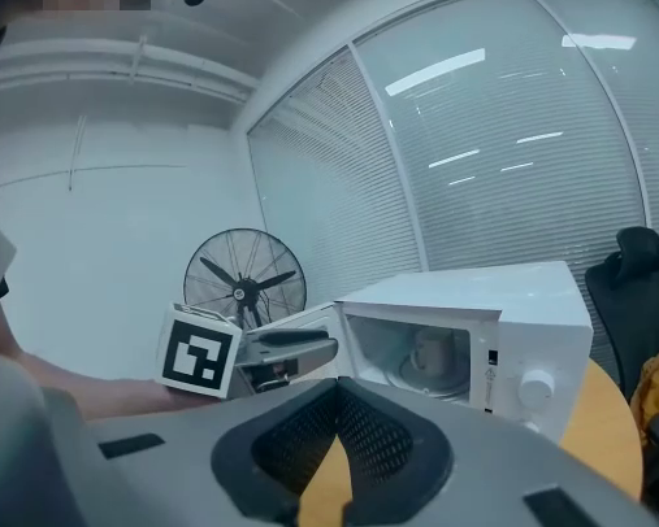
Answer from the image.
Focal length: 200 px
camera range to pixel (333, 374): 43 centimeters.
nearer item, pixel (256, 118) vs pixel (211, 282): Pixel (211, 282).
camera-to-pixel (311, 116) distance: 109 centimeters.
